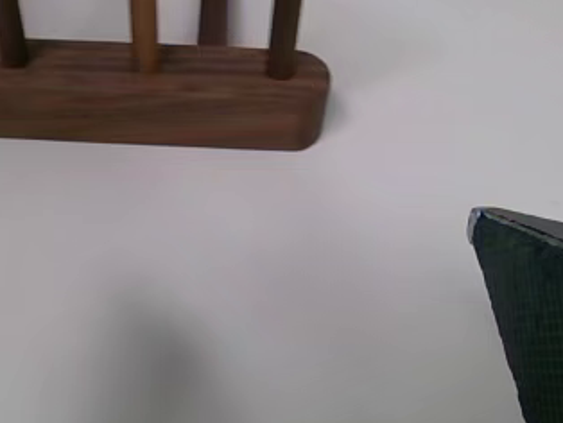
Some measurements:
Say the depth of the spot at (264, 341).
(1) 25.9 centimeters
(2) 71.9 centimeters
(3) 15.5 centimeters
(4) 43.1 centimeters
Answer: (3) 15.5 centimeters
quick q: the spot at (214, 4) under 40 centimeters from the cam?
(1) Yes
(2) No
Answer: (1) Yes
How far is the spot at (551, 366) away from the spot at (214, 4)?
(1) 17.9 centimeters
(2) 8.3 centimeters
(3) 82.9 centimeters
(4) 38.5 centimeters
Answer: (1) 17.9 centimeters
